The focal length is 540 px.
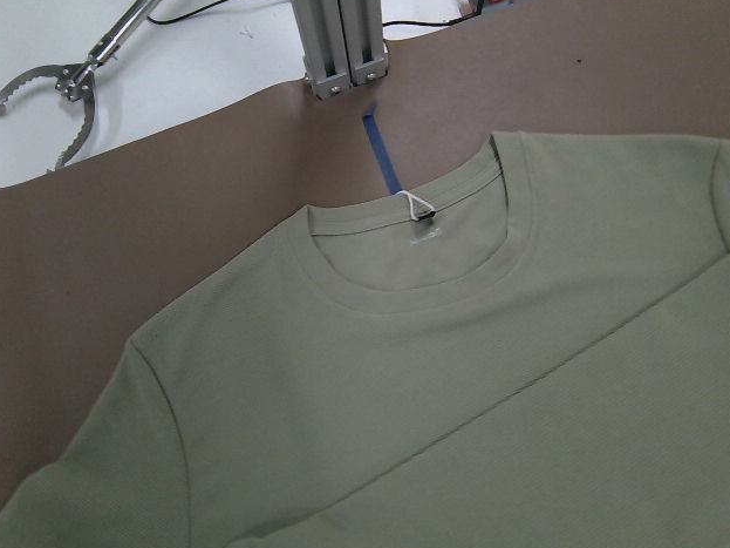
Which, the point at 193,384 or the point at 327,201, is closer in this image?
the point at 193,384

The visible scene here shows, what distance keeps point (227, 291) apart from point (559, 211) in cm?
26.5

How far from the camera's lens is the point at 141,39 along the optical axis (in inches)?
25.26

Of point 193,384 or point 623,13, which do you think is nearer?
point 193,384

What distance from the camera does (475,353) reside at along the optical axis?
39.2cm

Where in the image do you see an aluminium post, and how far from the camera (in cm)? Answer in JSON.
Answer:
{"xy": [341, 40], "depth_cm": 41.2}

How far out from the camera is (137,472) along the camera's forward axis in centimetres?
38.9

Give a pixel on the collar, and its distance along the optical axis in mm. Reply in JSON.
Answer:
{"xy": [409, 269], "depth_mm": 416}

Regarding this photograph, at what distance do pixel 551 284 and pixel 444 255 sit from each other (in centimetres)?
8.1

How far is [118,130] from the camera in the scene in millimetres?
604

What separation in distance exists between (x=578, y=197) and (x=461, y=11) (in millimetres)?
310

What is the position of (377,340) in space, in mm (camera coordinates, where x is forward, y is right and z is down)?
(401, 10, 49)

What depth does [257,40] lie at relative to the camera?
62.6 cm

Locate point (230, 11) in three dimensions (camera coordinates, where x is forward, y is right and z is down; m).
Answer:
(0.644, -0.160, -0.313)

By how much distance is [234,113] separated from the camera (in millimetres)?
472

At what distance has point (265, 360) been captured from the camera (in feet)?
1.328

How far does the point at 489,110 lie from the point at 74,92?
0.457m

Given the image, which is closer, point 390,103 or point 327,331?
point 327,331

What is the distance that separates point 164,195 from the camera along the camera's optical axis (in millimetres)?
455
